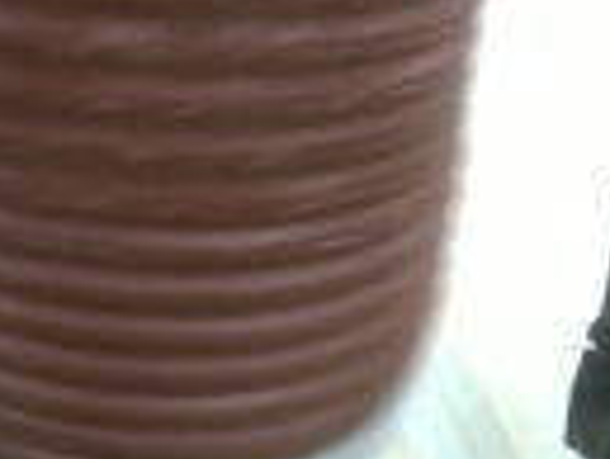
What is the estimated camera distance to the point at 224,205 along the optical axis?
0.253ft

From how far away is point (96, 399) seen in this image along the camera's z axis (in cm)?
8.5

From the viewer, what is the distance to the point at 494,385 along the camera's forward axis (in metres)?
0.198

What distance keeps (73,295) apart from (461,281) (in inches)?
5.46

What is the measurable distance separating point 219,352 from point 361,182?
1.8 cm

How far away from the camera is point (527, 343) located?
208 millimetres

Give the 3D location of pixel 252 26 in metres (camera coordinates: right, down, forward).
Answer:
(-0.004, -0.014, 0.070)

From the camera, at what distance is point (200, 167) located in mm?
74

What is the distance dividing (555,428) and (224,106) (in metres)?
0.141

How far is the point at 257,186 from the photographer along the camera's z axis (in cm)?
7.7

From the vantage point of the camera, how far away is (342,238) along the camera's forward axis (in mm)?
84

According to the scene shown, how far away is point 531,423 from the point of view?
197 millimetres

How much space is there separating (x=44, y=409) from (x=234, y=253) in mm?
22

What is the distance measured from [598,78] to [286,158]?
0.688 ft

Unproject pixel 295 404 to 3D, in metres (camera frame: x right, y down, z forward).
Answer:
(-0.001, 0.015, 0.092)

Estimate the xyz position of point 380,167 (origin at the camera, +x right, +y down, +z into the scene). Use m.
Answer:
(0.005, -0.005, 0.082)

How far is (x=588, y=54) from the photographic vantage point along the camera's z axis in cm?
27.7
